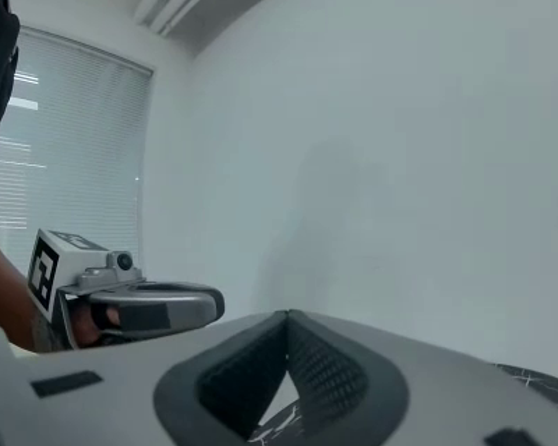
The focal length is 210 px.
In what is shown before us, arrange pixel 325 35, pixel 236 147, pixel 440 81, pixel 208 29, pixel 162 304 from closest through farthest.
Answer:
pixel 162 304 < pixel 440 81 < pixel 325 35 < pixel 236 147 < pixel 208 29

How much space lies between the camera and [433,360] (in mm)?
54

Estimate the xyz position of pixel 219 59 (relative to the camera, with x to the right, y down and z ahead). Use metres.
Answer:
(-0.412, -1.103, 1.165)

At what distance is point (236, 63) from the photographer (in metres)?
1.06

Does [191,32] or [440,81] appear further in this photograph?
[191,32]

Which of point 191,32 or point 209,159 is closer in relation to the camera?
point 209,159

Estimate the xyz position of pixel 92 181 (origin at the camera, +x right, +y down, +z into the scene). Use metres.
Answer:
(-1.047, -0.213, 0.949)

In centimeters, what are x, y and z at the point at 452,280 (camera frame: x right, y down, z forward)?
(51.3, 18.1, 50.9)

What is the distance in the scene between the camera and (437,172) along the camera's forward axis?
53.0 cm

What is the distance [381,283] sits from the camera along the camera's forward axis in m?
0.64

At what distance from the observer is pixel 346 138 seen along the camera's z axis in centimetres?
69.9

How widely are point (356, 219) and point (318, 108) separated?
46.6 centimetres

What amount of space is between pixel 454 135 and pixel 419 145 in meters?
0.11

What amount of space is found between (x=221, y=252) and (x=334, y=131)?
0.81 metres

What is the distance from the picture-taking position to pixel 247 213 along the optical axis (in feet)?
3.23

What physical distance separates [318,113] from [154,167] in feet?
3.53

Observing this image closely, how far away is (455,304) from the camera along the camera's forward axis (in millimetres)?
501

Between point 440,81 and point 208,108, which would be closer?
point 440,81

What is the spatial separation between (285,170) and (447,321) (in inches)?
31.35

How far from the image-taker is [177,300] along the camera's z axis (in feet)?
0.47

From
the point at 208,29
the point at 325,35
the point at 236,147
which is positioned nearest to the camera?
the point at 325,35

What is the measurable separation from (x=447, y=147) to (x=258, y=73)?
94.9 centimetres

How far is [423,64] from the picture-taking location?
1.686 feet
